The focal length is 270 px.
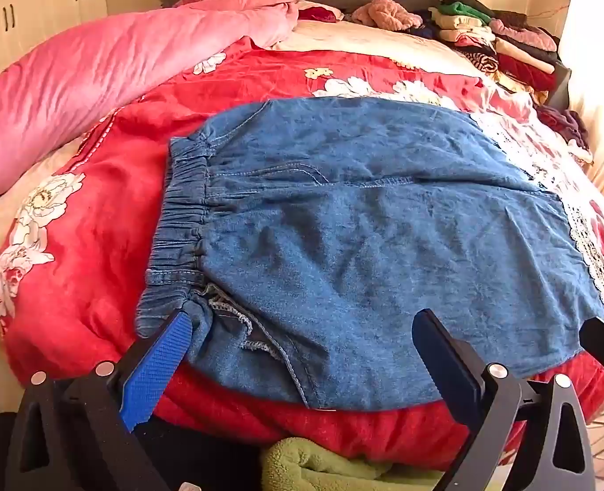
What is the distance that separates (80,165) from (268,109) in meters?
0.269

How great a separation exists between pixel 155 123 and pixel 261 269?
0.282 m

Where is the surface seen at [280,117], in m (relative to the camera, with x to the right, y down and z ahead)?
(-0.023, -0.138, 0.271)

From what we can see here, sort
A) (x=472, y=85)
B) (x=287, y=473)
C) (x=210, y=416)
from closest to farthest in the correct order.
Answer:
1. (x=287, y=473)
2. (x=210, y=416)
3. (x=472, y=85)

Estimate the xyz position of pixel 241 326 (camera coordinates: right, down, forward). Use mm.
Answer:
(-31, 42, 134)

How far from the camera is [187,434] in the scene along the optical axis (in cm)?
12.4

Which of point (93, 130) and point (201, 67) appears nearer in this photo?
point (93, 130)

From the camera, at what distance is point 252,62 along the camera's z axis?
0.482m

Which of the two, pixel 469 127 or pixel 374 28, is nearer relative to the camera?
pixel 469 127

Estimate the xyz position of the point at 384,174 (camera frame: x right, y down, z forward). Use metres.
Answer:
(0.074, -0.064, 0.231)

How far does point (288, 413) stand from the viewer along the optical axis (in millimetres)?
132

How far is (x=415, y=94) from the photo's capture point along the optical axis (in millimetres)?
403

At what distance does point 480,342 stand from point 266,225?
0.174 meters

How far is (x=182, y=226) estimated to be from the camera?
17.3cm

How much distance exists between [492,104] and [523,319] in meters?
0.530

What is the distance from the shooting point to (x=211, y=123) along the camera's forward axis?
252 millimetres

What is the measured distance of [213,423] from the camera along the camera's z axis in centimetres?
12.9

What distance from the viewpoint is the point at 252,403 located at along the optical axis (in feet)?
0.432

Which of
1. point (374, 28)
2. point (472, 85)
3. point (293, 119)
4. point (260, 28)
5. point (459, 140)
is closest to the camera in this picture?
point (293, 119)

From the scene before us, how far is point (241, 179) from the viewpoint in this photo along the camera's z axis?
0.691ft

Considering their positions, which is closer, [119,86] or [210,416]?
[210,416]

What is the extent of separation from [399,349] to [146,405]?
0.448 feet

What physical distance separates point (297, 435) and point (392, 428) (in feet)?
0.194
